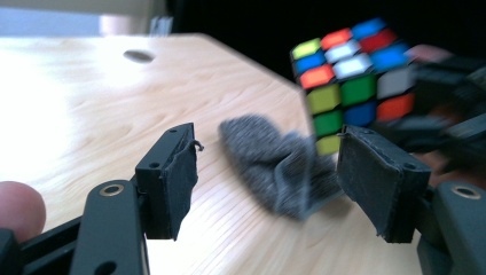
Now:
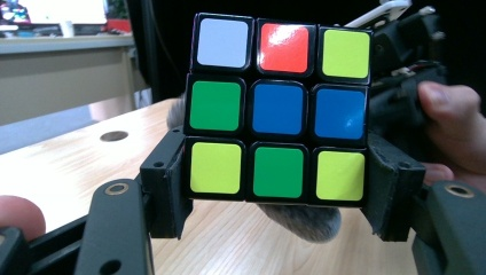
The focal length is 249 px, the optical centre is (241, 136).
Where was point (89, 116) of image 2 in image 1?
[98, 27]
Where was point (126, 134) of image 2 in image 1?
[151, 58]
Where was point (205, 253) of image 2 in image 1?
[224, 207]
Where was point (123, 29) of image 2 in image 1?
out of view
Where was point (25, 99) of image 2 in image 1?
out of view
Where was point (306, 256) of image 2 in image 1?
[320, 237]
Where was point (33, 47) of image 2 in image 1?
out of view
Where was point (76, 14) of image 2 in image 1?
out of view
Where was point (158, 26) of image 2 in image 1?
out of view
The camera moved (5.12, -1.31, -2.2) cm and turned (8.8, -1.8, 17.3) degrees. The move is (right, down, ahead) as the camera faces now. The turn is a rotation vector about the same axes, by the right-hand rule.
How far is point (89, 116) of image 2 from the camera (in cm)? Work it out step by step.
Match in image 1: (98, 27)
Lens distortion: small
Without the rotation = (98, 27) rotated by (-8.8, 1.8, -17.3) degrees = (95, 114)
Disparity in x = 95 − 89 = 6 px, too small to triangulate
Depth by eye ≈ 187.3 cm
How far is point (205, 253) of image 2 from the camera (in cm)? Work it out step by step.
Match in image 1: (224, 207)
Lens distortion: small
Without the rotation = (224, 207) rotated by (-8.8, 1.8, -17.3) degrees = (260, 251)
Disparity in x = 260 − 205 = 55 px
Pixels from centre = 260 − 241 = 19 px
Depth = (focal length × move right − pixels from centre × move ahead) / disparity = (249 × 5.12 − 19 × (-2.2)) / 55 = (1274.88 − (-41.8)) / 55 = 1316.68 / 55 = 23.9 cm
